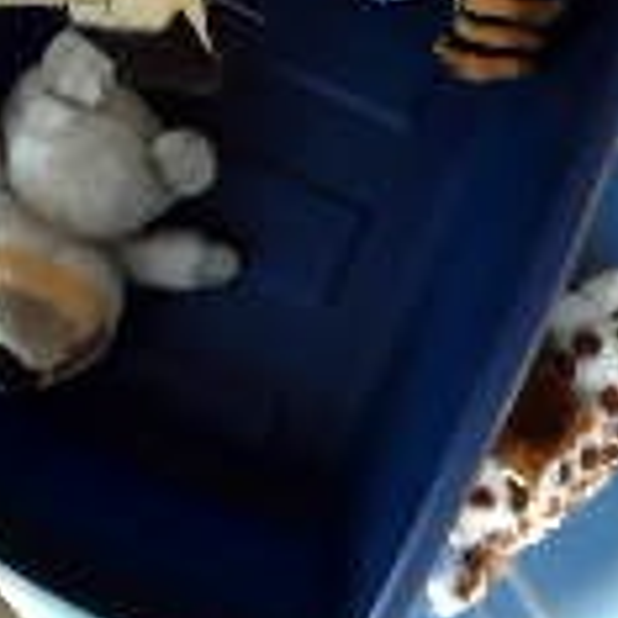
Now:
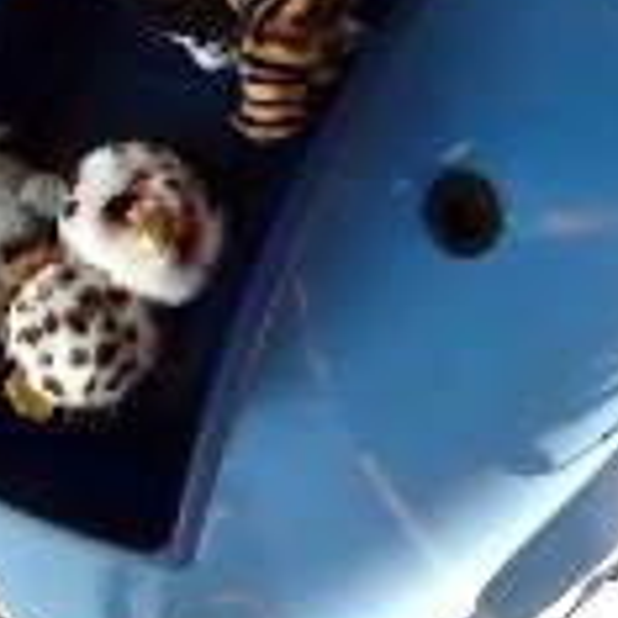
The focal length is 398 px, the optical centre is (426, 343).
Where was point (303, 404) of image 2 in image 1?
hidden
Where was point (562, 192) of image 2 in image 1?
out of view
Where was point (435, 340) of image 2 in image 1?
out of view
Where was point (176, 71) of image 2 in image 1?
[330, 1]
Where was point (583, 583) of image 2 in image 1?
out of view
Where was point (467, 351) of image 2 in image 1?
out of view
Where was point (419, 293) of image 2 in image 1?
out of view
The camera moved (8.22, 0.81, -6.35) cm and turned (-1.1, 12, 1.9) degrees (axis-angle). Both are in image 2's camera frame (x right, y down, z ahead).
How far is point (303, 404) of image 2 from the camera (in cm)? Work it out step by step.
In image 1: hidden, so can't triangulate
Estimated depth ≈ 28.4 cm
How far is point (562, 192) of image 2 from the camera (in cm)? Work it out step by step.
In image 1: out of view, so can't triangulate
Estimated depth ≈ 36.4 cm
